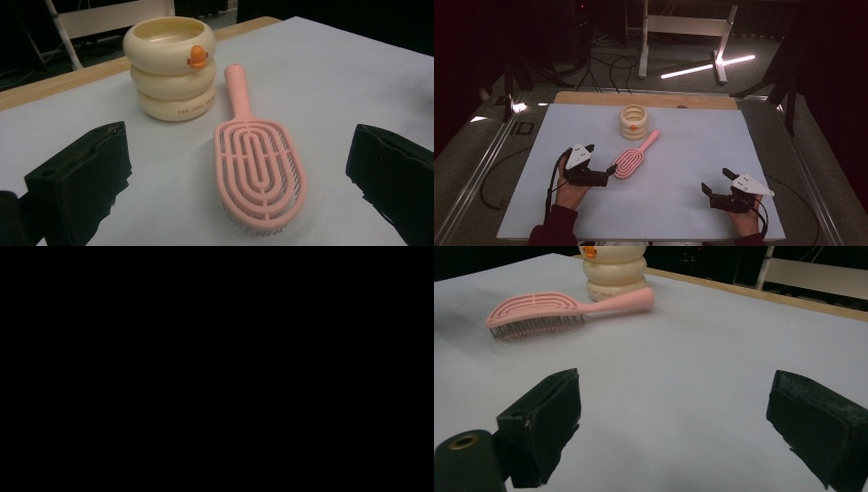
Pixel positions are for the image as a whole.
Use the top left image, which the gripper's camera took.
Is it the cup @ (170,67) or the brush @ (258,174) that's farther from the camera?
It would be the cup.

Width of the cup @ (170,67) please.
Somewhere near 9.6 cm.

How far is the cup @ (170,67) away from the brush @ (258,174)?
approx 13.3 cm

